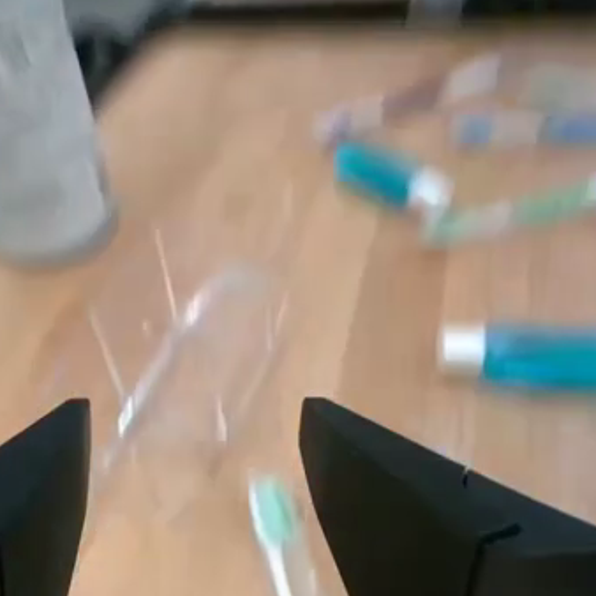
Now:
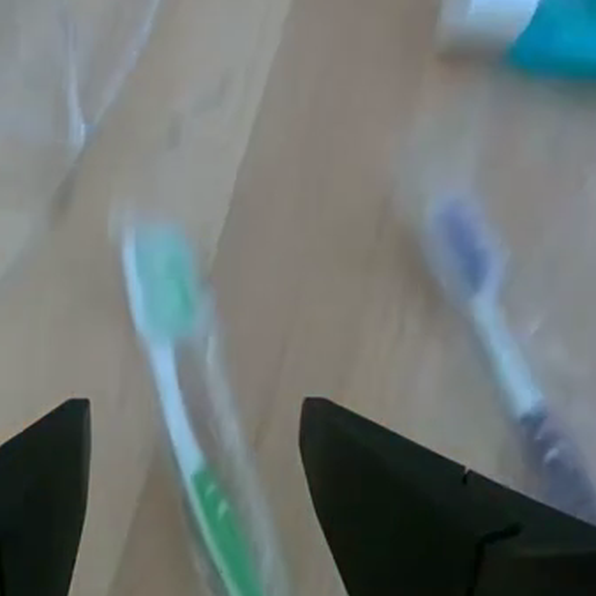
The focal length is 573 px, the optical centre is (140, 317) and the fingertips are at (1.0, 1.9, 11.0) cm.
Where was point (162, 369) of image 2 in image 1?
[274, 562]
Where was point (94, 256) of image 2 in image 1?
[232, 499]
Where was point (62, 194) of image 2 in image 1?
[212, 468]
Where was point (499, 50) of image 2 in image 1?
[474, 376]
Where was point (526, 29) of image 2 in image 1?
[484, 364]
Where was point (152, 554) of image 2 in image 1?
out of view
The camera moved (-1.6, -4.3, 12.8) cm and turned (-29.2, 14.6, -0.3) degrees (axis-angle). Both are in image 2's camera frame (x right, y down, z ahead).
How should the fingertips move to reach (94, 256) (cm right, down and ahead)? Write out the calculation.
In image 1: (232, 499)
Lens distortion: small
Corrected for the turn = (232, 499) rotated by (29.2, -14.6, 0.3) degrees = (81, 198)
Shift in y = 198 − 256 = -58 px
Pixels from centre = 198 − 317 = -119 px
Depth = (focal length × move down − pixels from centre × move ahead) ÷ shift = (573 × (-4.3) − (-119) × 12.8) ÷ (-58) = (-2463.9 − (-1523.2)) ÷ (-58) = -940.7 ÷ (-58) = 16.2 cm
Right of the camera = (x − centre x) × depth ÷ focal length = (94 − 140) × 16.2 ÷ 573 = -1.3 cm
Down from the camera = (y − centre y) × depth ÷ focal length = (256 − 317) × 16.2 ÷ 573 = -1.7 cm
From the fingertips = (right, down, depth) − fingertips = (-1.3, -1.7, 16.2) − (1.0, 1.9, 11.0) = (-2.3, -3.6, 5.2) cm
Would closing now pinch that exact spot? no
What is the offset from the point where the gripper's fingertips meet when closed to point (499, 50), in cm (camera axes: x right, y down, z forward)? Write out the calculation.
In image 1: (474, 376)
Lens distortion: small
Corrected for the turn = (474, 376) rotated by (29.2, -14.6, 0.3) degrees = (316, 80)
Shift in x = 316 − 499 = -183 px
Pixels from centre = 316 − 140 = 176 px
Depth = (focal length × move right − pixels from centre × move ahead) ÷ shift = (573 × (-1.6) − 176 × 12.8) ÷ (-183) = (-916.8 − 2252.8) ÷ (-183) = -3169.6 ÷ (-183) = 17.3 cm
Right of the camera ≈ 11.0 cm
Down from the camera ≈ -8.2 cm
From the fingertips = (right, down, depth) − fingertips = (11.0, -8.2, 17.3) − (1.0, 1.9, 11.0) = (10.0, -10.1, 6.3) cm
Would closing now pinch that exact spot? no
